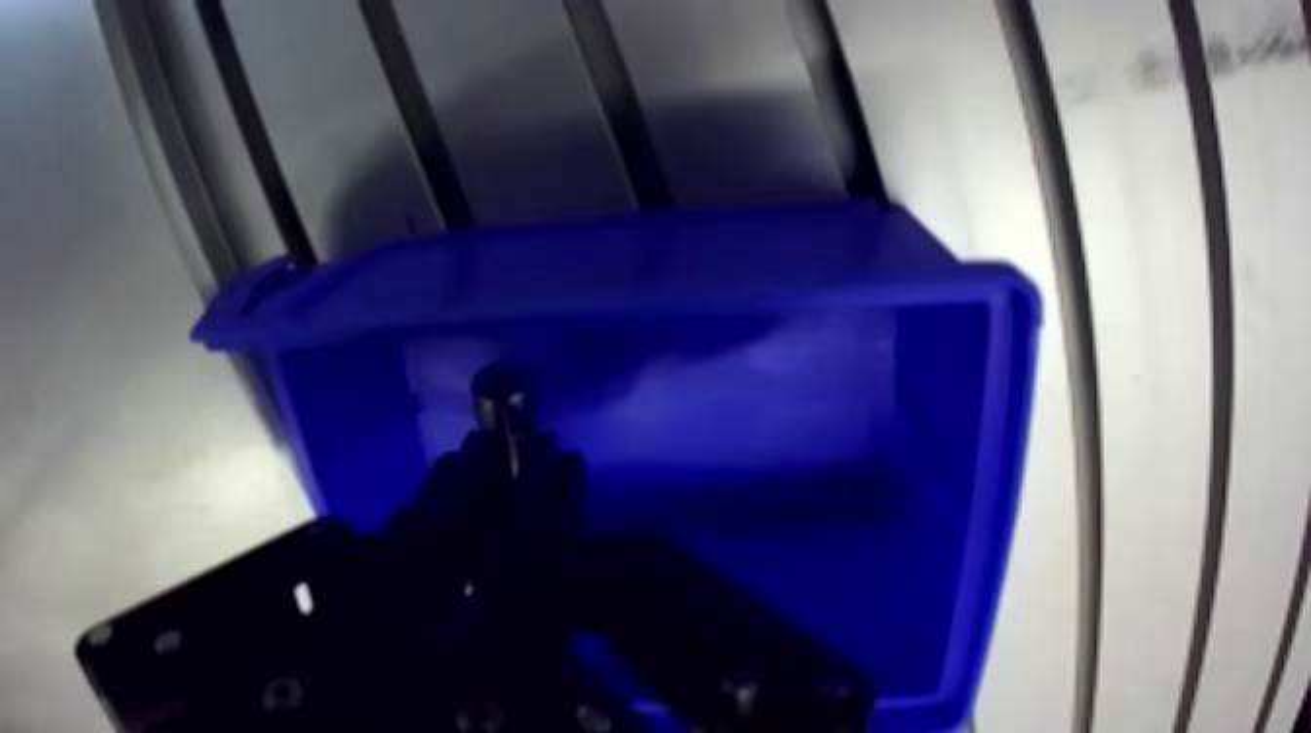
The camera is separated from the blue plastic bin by 0.194 m.
